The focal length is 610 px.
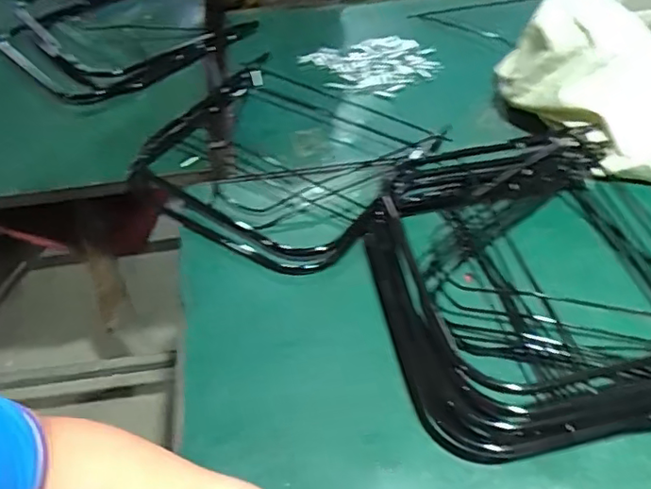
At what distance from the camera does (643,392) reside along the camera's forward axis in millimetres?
627

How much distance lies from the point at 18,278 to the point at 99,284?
49.7 cm

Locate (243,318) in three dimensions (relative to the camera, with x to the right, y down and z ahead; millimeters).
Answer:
(-103, 94, 770)

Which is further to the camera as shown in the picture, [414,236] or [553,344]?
[414,236]

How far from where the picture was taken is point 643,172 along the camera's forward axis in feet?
2.913

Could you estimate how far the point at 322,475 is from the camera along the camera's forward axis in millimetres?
629

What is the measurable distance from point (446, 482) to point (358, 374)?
16.1 centimetres

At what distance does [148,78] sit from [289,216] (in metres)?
0.457

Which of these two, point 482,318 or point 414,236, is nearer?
point 482,318

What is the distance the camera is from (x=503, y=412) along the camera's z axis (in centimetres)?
63.6

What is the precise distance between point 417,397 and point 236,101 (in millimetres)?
655

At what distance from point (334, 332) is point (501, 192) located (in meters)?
0.324

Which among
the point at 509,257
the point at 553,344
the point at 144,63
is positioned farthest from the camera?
the point at 144,63

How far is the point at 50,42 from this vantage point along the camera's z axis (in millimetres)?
1223

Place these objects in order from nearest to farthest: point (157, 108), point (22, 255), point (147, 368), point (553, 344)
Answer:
point (553, 344) < point (157, 108) < point (147, 368) < point (22, 255)

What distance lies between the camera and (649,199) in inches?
35.76

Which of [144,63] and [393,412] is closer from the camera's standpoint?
[393,412]

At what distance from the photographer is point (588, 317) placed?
0.684 metres

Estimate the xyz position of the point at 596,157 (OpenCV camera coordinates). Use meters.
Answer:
(0.402, -0.129, 0.900)

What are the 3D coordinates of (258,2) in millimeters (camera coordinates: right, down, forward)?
(-152, -552, 1386)

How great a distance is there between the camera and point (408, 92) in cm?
111.2

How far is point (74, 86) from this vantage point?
44.56 inches

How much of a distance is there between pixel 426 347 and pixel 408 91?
56.6 cm
